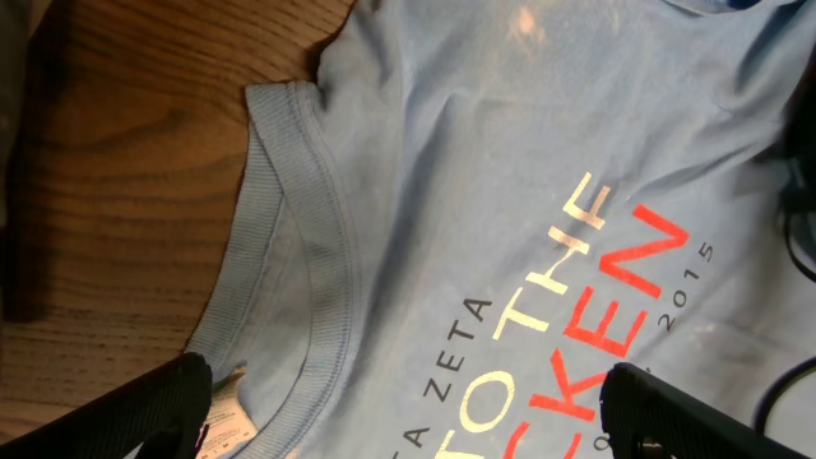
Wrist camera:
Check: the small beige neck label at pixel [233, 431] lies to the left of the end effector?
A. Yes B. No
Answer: A. Yes
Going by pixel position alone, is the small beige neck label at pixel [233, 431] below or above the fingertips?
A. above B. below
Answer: B. below
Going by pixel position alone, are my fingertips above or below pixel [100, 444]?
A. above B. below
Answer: A. above
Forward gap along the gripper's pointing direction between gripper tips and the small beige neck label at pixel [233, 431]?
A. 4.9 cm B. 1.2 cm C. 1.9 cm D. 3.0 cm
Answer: A. 4.9 cm
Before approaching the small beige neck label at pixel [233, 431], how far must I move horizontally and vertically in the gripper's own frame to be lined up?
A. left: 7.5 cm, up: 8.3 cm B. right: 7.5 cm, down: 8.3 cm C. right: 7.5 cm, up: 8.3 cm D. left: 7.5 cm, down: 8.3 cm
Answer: D. left: 7.5 cm, down: 8.3 cm
